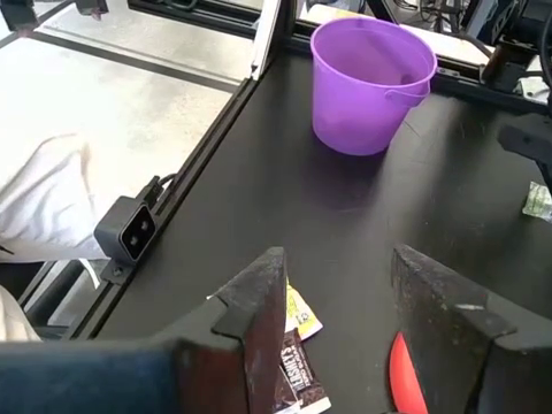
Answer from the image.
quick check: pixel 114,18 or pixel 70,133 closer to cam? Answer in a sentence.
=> Checking pixel 114,18 against pixel 70,133, the one with less depth is pixel 70,133.
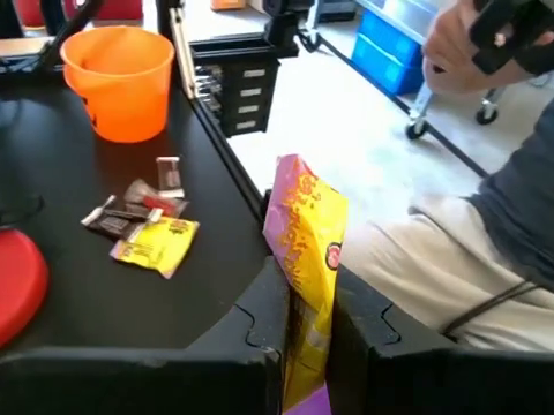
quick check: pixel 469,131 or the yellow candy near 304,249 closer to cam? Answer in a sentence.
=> Checking pixel 469,131 against the yellow candy near 304,249, the one with less depth is the yellow candy near 304,249.
